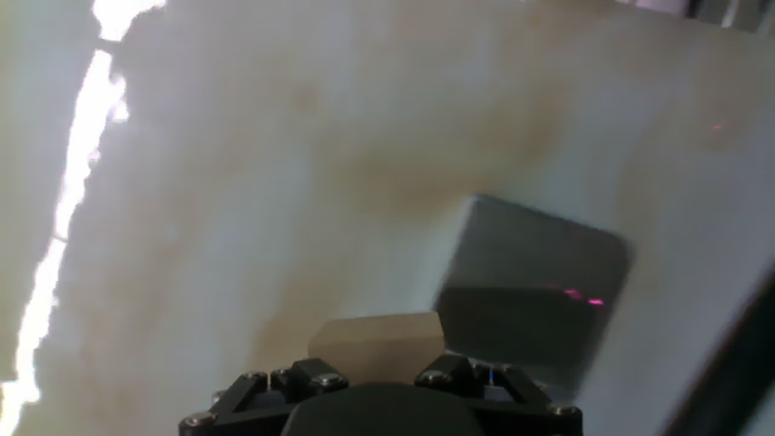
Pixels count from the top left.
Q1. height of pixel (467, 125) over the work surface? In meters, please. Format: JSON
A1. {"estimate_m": 0.000}

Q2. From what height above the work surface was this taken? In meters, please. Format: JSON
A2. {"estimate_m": 0.343}

